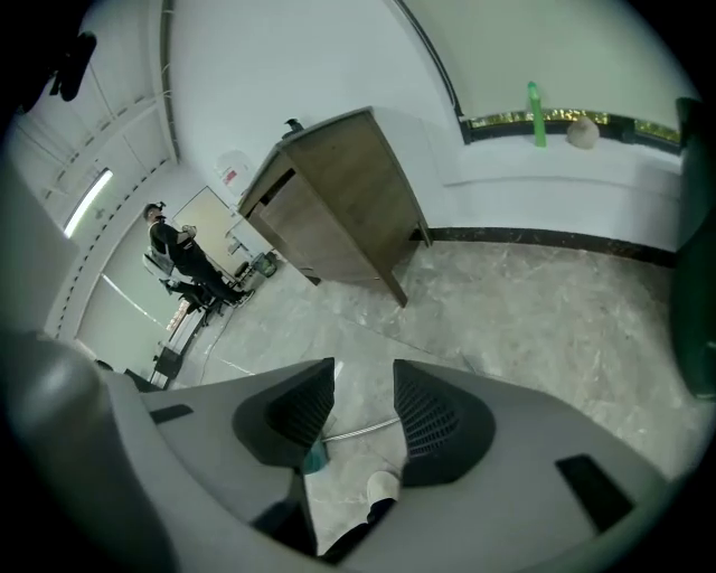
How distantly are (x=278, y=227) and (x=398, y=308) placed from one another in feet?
2.176

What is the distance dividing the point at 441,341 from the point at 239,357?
1605 millimetres

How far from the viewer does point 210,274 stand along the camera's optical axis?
155.9 centimetres

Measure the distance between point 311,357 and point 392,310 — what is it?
0.509 m

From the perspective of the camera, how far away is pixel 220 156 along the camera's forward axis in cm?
107.5

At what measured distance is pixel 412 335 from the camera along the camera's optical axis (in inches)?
26.28

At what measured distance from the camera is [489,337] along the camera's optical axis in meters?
0.498

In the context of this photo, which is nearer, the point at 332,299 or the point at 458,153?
the point at 458,153

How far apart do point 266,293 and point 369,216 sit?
1675mm

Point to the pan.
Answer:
[317, 453]

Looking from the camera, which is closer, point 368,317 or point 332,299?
point 368,317

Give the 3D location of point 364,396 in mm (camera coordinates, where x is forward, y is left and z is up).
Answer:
(595, -18, -465)

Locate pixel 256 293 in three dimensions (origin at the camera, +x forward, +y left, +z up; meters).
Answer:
(1.986, 1.336, -0.175)

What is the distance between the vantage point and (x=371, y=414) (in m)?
0.532

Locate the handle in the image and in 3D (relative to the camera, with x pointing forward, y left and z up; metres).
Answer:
[365,430], at (0.500, -0.020, -0.552)

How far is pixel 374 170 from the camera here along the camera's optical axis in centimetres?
57.7

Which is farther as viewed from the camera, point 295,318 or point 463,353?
point 295,318

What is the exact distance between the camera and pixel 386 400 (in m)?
0.547

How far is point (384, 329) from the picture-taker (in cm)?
75.5
